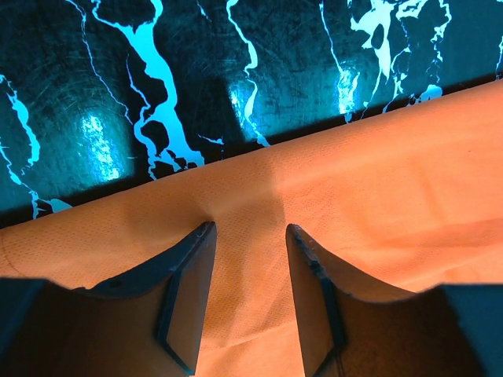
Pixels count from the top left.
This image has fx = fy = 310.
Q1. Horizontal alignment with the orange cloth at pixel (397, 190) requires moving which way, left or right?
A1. right

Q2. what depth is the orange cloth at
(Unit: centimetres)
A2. 16.8 cm

